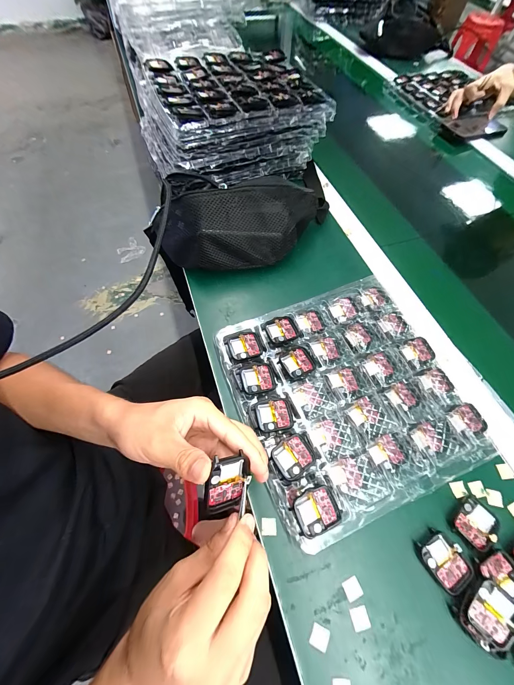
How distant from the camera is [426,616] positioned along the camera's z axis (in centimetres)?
25.3

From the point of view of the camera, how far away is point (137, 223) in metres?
1.397

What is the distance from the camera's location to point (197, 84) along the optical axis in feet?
1.536

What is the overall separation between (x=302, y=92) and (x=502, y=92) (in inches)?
22.57

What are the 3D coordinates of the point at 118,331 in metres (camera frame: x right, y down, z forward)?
(-0.626, -0.048, 1.201)

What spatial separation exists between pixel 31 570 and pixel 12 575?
0.049 ft

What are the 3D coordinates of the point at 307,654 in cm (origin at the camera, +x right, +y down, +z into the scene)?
(4.6, 28.2, 24.0)

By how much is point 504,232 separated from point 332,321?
91.9cm

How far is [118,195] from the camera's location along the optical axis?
146.9cm

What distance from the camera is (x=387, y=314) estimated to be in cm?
38.9

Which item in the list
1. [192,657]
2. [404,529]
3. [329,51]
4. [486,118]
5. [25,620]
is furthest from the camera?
[329,51]

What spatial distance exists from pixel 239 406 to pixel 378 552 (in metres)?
0.211

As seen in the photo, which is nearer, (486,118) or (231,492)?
(231,492)

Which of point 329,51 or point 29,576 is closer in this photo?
point 29,576

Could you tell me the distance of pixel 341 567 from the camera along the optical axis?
269 millimetres

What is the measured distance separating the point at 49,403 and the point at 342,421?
0.336 metres

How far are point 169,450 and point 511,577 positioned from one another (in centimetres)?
35.3

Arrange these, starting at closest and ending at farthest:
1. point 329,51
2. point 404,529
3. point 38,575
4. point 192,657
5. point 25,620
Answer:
point 192,657, point 25,620, point 38,575, point 404,529, point 329,51

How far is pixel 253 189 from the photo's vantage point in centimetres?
39.3

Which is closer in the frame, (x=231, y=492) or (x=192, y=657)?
(x=192, y=657)

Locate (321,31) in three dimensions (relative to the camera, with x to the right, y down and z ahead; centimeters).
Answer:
(24.5, -118.1, 101.0)

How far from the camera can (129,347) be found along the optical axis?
1202 millimetres

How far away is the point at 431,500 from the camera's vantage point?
0.966 ft
